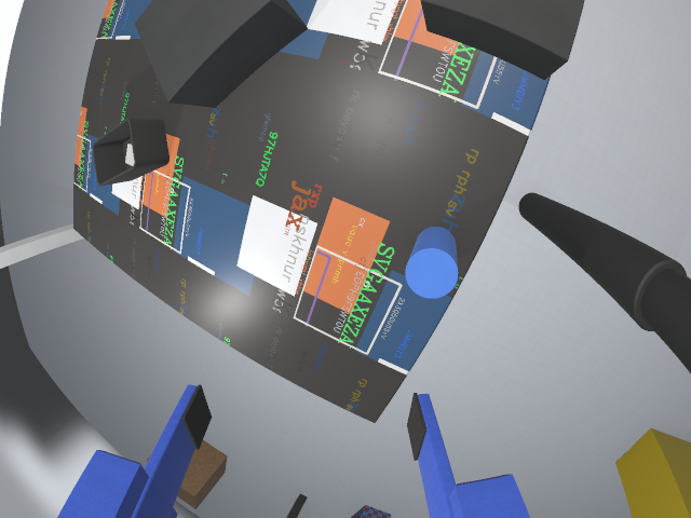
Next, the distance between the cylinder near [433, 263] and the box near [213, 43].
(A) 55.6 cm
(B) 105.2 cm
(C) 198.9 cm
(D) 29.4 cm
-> (D) 29.4 cm
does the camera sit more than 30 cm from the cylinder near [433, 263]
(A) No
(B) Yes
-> (A) No
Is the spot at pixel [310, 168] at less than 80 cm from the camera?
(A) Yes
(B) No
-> (A) Yes
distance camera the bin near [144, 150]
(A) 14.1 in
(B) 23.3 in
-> (A) 14.1 in
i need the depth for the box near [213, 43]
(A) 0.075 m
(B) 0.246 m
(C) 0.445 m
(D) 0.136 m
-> (B) 0.246 m
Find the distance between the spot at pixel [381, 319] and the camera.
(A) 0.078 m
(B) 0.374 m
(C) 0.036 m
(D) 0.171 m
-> (B) 0.374 m
